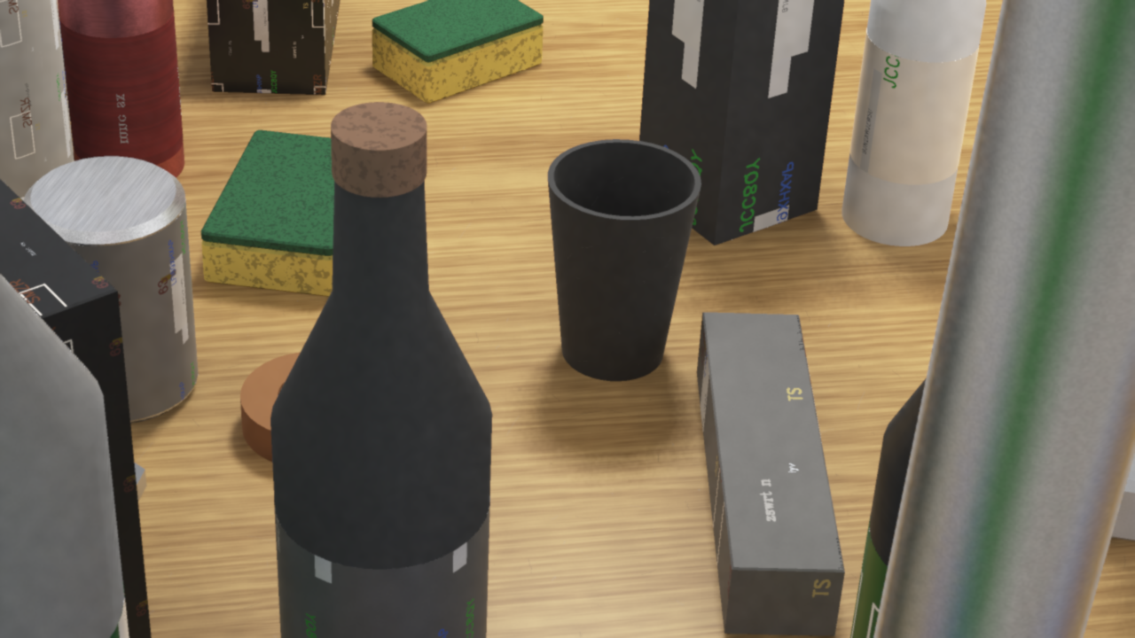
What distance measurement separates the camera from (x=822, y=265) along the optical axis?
115.4 cm

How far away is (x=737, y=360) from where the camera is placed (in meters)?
1.013

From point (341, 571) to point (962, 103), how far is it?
54.2 centimetres

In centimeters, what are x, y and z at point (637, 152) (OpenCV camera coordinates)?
(3.5, -8.3, 105.1)

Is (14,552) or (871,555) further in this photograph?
(871,555)

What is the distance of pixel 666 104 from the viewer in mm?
1161

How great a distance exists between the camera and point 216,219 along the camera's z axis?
110.6cm

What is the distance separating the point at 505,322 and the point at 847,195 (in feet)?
0.718

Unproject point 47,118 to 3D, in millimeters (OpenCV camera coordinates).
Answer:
(-268, -104, 1092)

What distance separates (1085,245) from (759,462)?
51.6 cm

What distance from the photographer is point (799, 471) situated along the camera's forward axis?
37.25 inches

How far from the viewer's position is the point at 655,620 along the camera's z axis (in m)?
0.919

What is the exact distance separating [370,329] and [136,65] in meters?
0.505

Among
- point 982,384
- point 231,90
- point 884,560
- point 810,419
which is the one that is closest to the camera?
point 982,384

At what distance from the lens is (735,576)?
89.4 centimetres

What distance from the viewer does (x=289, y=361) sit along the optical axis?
40.55 inches
